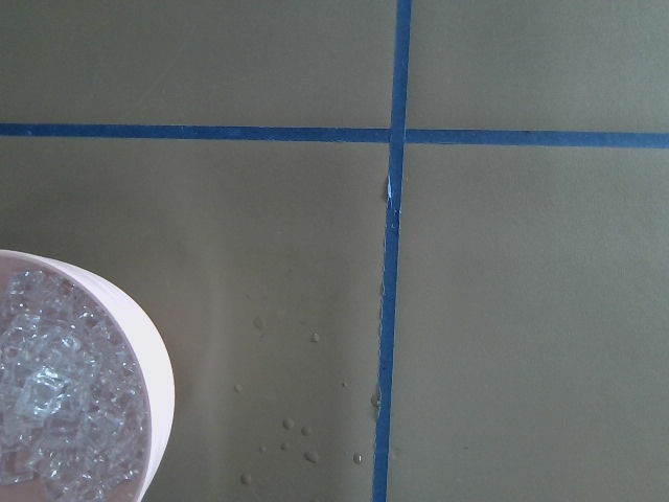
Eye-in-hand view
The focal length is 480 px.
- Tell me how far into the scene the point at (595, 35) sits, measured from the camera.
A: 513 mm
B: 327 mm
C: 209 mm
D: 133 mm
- B
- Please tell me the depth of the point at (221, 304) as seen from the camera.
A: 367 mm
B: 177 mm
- A
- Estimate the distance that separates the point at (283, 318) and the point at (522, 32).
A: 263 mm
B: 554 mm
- A
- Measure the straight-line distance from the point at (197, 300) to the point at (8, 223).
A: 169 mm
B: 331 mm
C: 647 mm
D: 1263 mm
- A
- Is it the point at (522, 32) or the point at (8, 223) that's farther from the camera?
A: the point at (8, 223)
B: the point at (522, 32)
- A
